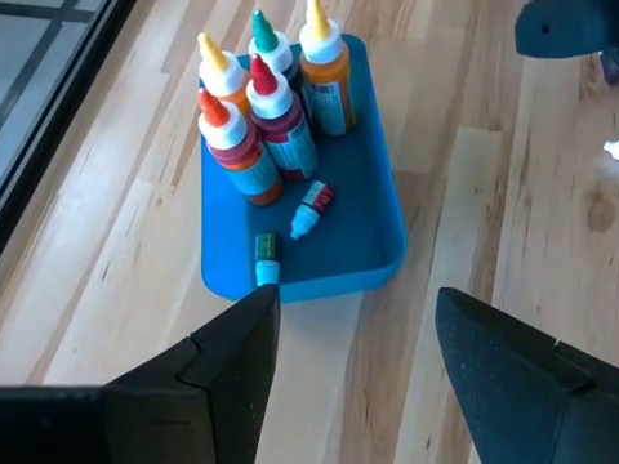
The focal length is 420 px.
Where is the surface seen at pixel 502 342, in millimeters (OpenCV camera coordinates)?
(35, 20, 74)

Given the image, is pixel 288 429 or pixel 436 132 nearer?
pixel 288 429

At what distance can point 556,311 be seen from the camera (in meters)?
0.271

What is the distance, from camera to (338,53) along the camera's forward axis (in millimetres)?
276

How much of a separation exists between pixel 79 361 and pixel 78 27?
1.943 metres

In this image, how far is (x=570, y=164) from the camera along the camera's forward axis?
12.04 inches

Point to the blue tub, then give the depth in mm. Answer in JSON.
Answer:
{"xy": [366, 166], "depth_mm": 335}

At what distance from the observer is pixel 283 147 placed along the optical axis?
0.971 feet

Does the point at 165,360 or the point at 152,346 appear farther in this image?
the point at 152,346

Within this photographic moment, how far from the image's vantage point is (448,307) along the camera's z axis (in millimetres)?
97

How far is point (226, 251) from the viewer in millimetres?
291

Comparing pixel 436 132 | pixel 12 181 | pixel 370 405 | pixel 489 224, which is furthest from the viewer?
pixel 12 181

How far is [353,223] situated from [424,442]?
158mm

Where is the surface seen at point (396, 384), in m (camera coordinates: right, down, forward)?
(0.058, 0.102, 0.275)

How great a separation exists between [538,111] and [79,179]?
15.85 inches

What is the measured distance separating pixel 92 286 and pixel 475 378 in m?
0.338

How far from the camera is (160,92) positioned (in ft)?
1.346

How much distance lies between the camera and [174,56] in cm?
42.4
